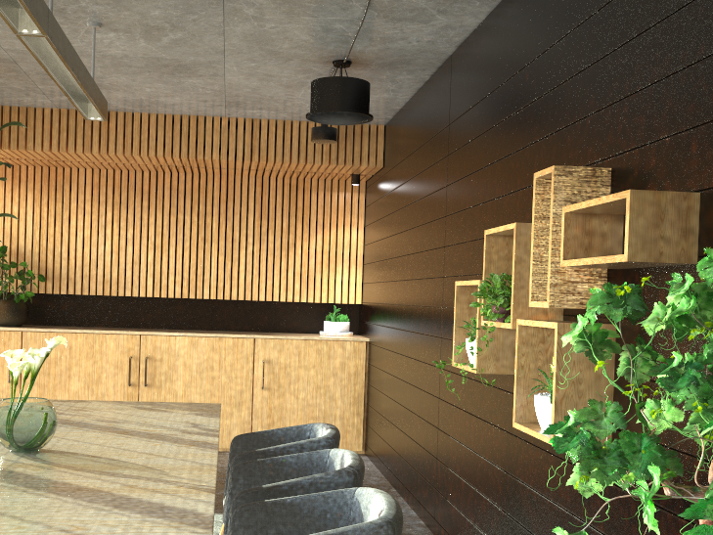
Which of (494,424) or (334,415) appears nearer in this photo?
(494,424)

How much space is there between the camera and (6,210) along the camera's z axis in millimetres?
9534

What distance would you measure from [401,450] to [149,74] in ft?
12.6

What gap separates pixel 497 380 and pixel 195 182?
18.9ft

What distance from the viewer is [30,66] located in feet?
22.9

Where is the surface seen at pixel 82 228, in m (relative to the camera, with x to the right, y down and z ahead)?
(-3.09, -0.44, 9.65)

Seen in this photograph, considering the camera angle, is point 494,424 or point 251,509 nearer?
point 251,509

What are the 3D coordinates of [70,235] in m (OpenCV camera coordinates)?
(-3.22, -0.37, 9.63)

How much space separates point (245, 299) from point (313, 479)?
6356 millimetres

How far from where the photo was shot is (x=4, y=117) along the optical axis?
334 inches

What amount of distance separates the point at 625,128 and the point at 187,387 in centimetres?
658

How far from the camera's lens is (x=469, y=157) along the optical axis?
5.79 m

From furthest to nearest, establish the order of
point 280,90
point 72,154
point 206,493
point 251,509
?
point 72,154, point 280,90, point 251,509, point 206,493

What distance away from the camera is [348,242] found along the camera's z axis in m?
10.1

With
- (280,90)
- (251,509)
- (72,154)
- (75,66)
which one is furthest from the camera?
(72,154)

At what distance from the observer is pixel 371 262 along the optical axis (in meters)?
9.55

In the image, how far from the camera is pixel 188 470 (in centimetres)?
369

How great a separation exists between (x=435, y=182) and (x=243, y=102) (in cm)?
235

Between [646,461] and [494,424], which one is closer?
[646,461]

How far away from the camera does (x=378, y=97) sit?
7811mm

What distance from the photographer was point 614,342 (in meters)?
2.25

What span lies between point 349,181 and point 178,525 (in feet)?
24.8

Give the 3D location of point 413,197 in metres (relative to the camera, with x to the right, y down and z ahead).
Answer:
(0.48, -0.60, 7.51)
